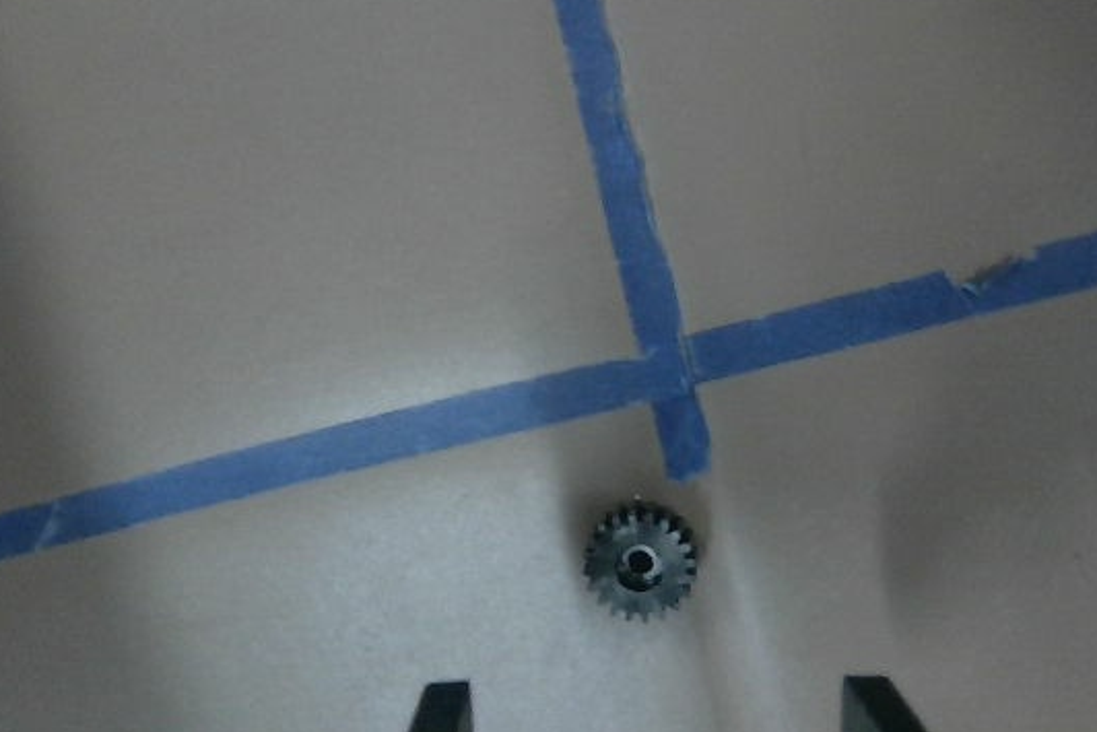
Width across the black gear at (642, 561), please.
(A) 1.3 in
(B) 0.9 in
(B)
